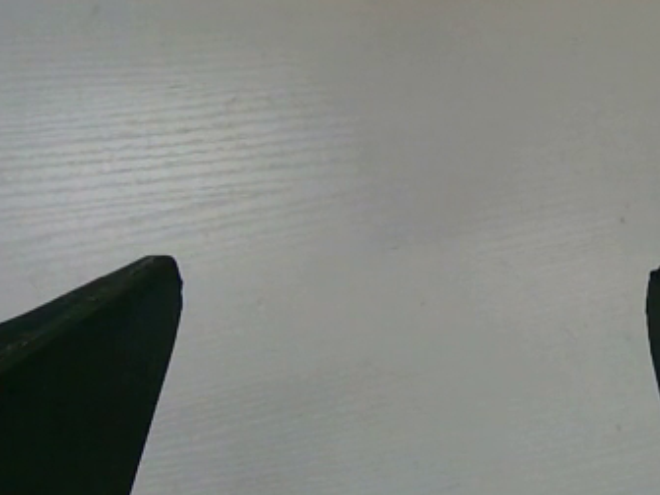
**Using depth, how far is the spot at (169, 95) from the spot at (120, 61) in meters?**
~0.025 m

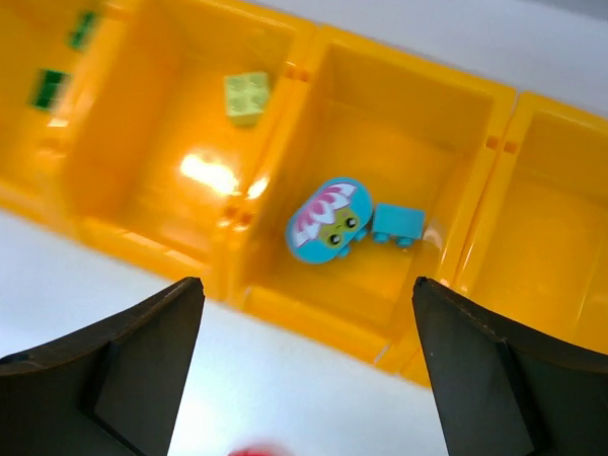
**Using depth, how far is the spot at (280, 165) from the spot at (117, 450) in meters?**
~0.164 m

